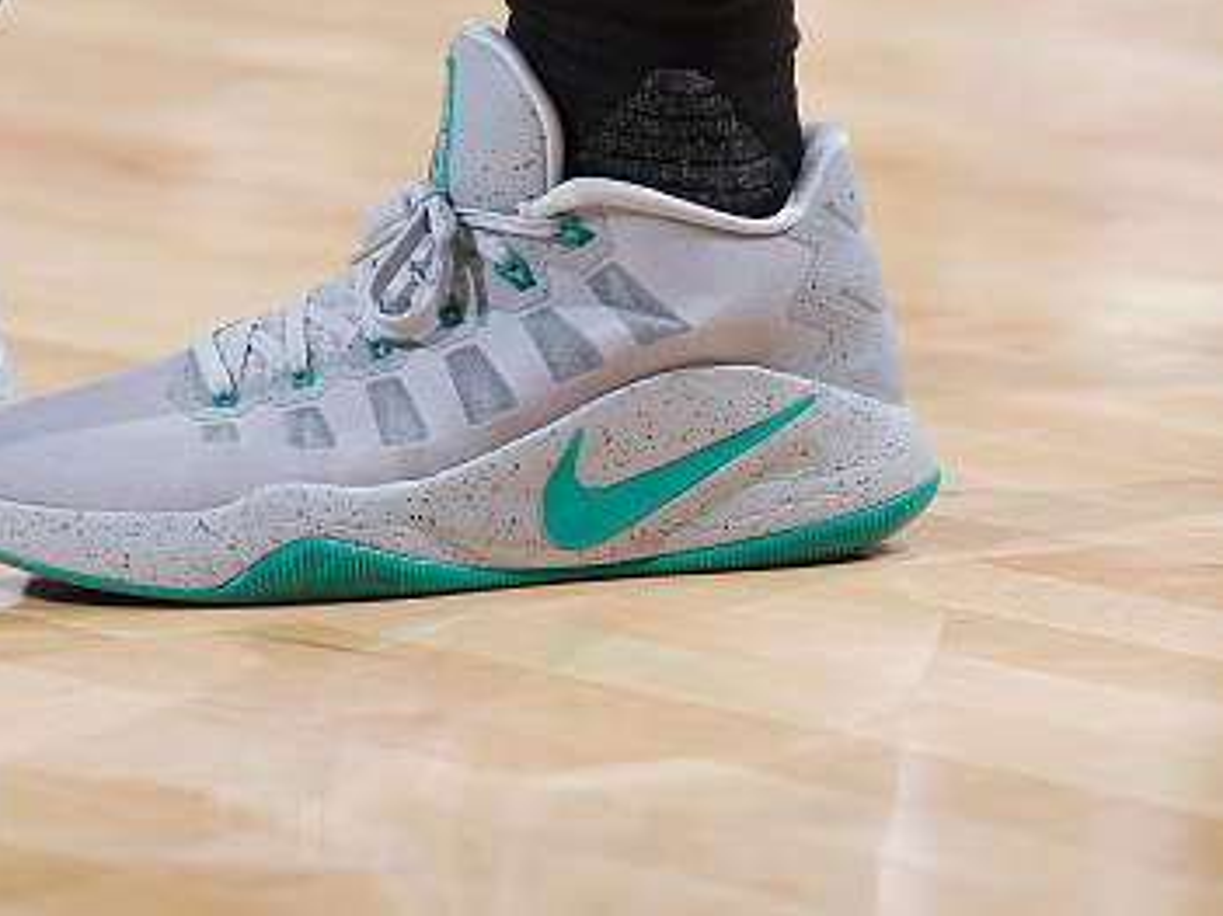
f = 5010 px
> Report the point-to-point distance between the surface at (437, 482) and the basketball shoe seen at (482, 395).
Best guess: 3 centimeters.
> Checking: how far is the basketball shoe seen at (482, 395) from my camera right now?
Maybe 159 centimeters.
> How much distance separates the camera from the teal outsole seen at (440, 579)?
159 centimeters or so.
> How far into the scene is the shoe midsole seen at (513, 492), counting from the camera?
159 centimeters, roughly.
